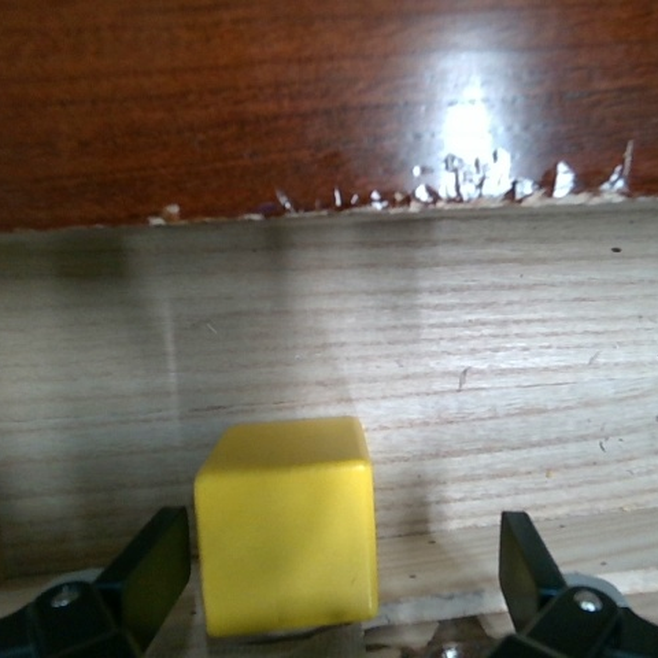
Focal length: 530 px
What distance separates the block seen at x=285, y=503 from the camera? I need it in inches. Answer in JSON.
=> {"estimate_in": 5.8}
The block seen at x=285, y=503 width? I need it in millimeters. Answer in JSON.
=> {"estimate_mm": 49}
